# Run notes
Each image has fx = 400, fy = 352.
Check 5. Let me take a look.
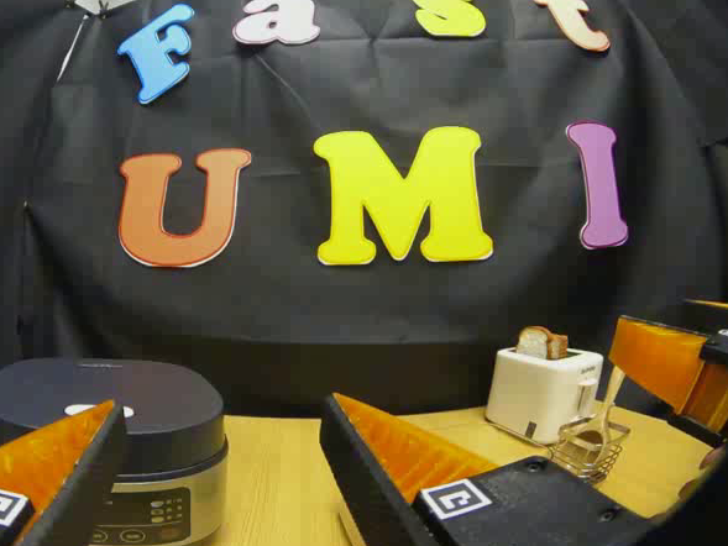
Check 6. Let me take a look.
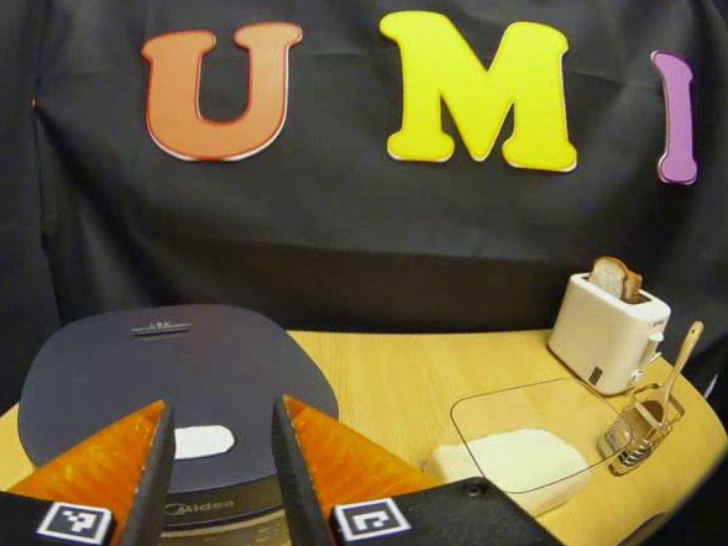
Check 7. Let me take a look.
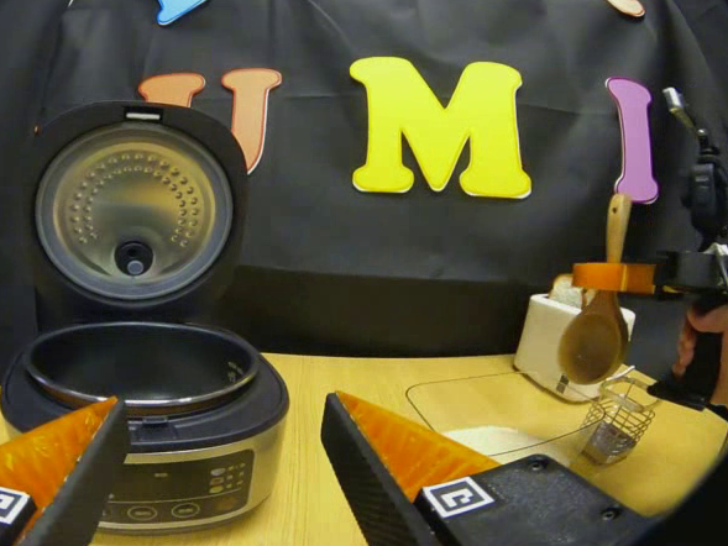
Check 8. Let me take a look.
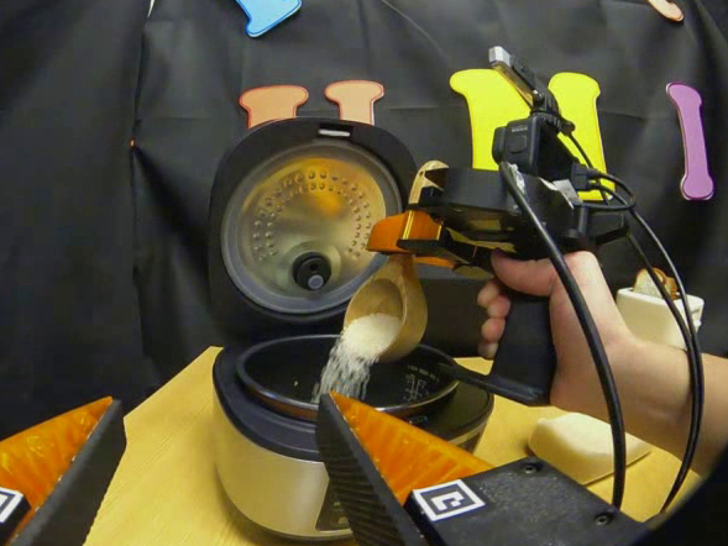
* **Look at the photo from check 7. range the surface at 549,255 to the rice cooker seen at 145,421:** 27.0 inches
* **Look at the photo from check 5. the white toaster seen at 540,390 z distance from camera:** 21.0 inches
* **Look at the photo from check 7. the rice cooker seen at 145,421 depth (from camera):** 7.1 inches
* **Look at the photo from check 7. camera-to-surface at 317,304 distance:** 27.1 inches
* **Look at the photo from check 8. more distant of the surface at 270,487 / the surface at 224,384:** the surface at 224,384
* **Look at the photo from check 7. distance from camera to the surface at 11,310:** 23.7 inches
